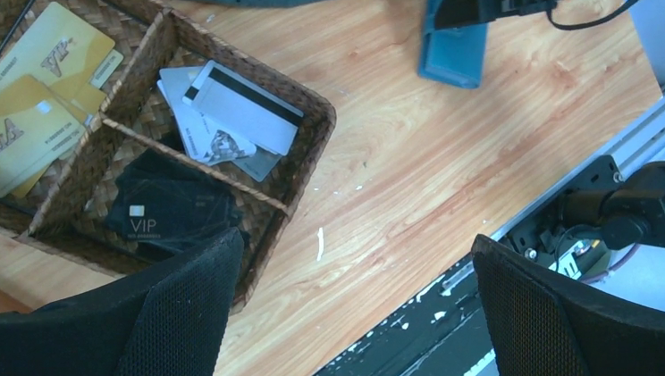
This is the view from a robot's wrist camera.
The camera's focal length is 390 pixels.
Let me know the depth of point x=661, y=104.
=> Around 53.9 cm.
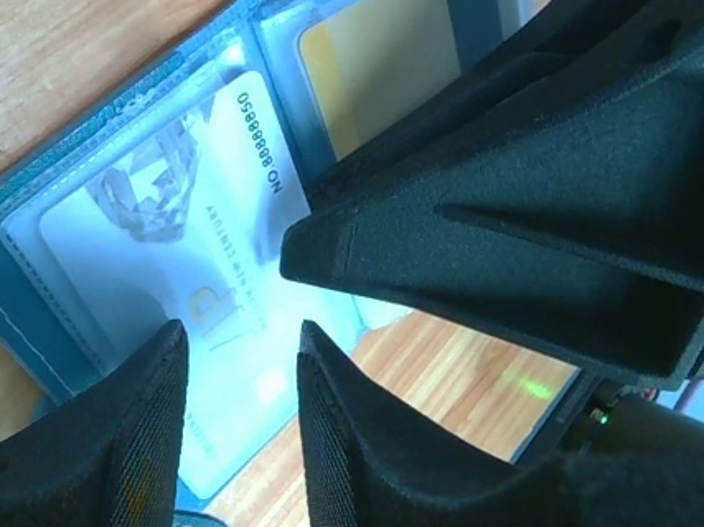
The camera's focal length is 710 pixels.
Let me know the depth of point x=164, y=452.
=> Around 11.4 cm.
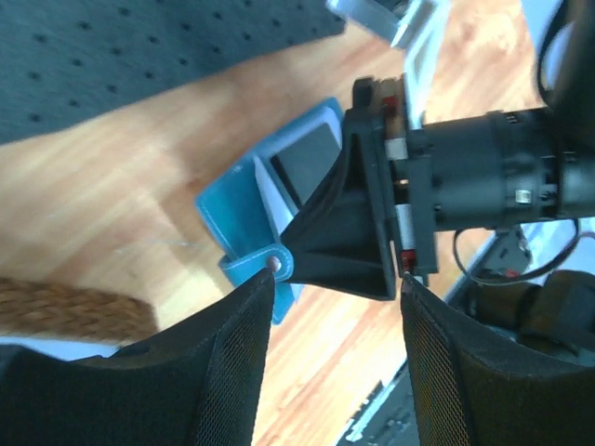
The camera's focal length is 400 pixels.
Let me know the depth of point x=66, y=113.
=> Around 23.4 cm.
